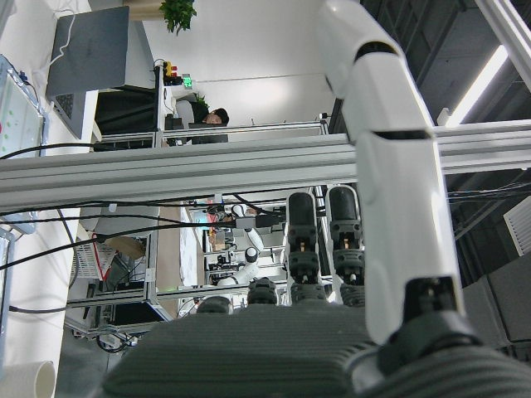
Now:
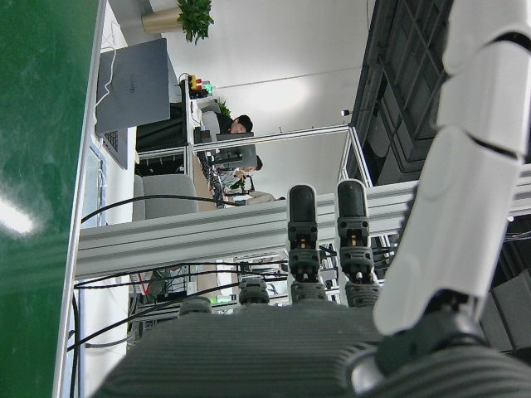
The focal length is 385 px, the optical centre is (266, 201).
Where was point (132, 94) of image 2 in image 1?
[88, 58]
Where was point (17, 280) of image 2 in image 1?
out of view
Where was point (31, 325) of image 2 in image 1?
out of view
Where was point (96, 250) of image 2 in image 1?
[3, 182]
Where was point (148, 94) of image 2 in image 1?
[104, 59]
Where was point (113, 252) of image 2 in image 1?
[20, 184]
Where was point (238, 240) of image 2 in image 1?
[156, 180]
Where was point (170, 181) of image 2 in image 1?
hidden
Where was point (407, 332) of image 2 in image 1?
on the gripper
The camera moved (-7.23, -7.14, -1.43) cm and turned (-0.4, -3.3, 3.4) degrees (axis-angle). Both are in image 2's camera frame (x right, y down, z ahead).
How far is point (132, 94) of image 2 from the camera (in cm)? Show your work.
Same point in image 1: (88, 58)
Lens distortion: small
With the camera's turn undone = (88, 58) rotated by (0.4, 3.3, -3.4) degrees = (106, 68)
Shift in x = 106 - 132 = -26 px
Pixels from centre = 106 - 266 = -160 px
Depth = (focal length * move right - pixels from centre * move ahead) / shift = (385 * (-7.23) - (-160) * (-1.43)) / (-26) = (-2783.55 - 228.8) / (-26) = -3012.35 / (-26) = 115.9 cm
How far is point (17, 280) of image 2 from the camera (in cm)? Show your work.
Same point in image 1: out of view, so can't triangulate
Depth by eye ≈ 26.1 cm
